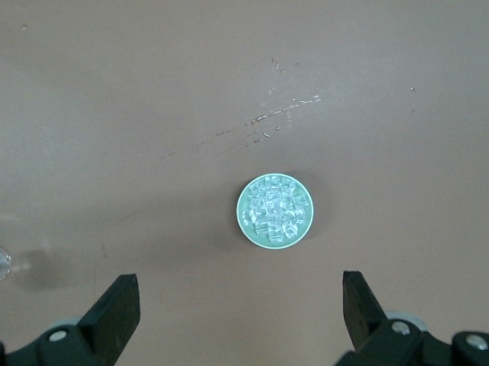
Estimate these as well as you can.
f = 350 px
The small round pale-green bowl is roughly 135 mm across.
